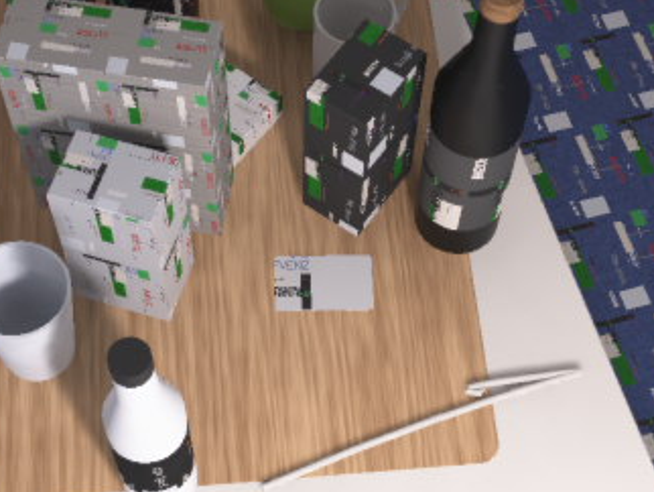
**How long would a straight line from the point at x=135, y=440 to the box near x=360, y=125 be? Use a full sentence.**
Going straight from the point at x=135, y=440 to the box near x=360, y=125 covers 306mm.

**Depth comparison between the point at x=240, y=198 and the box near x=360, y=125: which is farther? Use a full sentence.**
Given the point at x=240, y=198 and the box near x=360, y=125, the farther one from the lens is the point at x=240, y=198.

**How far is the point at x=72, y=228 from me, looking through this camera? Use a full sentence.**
By my estimate, the point at x=72, y=228 is 1060mm from the camera.

